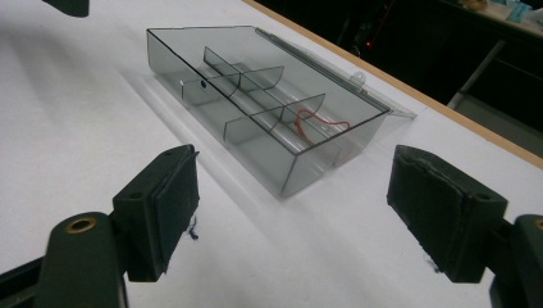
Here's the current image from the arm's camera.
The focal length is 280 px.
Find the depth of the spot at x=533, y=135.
1.285 m
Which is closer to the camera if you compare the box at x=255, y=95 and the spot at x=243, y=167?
the spot at x=243, y=167
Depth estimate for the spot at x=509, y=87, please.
1.282 m
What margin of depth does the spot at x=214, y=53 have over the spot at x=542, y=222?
0.225 m
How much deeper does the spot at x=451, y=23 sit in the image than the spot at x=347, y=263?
1.181 m
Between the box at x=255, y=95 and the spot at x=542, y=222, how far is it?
0.240 m
